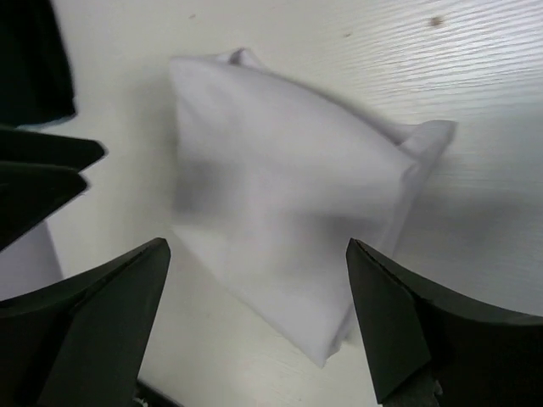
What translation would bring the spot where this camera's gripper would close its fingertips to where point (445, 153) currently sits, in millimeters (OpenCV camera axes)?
(117, -52, 60)

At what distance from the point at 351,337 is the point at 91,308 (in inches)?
10.13

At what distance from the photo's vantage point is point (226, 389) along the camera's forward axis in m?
0.441

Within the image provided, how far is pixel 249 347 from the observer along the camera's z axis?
38.6 centimetres

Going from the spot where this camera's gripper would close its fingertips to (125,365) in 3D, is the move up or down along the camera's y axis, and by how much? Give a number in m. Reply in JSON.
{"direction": "down", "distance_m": 0.033}

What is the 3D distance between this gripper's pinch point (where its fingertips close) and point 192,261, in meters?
0.273

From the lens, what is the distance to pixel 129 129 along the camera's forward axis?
0.400 metres

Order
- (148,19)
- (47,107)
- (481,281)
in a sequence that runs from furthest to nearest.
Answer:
1. (47,107)
2. (148,19)
3. (481,281)

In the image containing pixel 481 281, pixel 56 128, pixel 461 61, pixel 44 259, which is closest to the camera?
pixel 461 61

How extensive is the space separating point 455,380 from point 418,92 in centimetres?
18.8

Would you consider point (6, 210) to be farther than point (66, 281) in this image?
Yes

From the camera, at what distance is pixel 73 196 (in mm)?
183

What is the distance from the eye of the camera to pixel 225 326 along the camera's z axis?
15.78 inches

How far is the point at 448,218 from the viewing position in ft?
0.720

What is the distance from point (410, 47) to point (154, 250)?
19.1cm

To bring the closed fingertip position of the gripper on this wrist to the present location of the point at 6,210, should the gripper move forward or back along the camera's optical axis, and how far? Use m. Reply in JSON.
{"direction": "forward", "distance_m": 0.021}

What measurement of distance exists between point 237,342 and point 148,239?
0.595 feet

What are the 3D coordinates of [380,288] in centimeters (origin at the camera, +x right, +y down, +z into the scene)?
(3.5, 2.6, 10.6)

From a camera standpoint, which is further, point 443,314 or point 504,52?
point 504,52

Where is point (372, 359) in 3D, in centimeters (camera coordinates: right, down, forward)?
(3.5, 5.2, 11.4)

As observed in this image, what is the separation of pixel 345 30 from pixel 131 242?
39.6cm

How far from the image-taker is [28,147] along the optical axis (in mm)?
243

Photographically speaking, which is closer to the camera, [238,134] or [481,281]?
[481,281]

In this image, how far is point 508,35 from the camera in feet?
0.577

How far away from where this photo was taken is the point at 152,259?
127mm

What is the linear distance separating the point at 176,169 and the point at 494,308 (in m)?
0.340

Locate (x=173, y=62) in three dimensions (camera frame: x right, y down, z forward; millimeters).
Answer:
(-87, -130, 292)
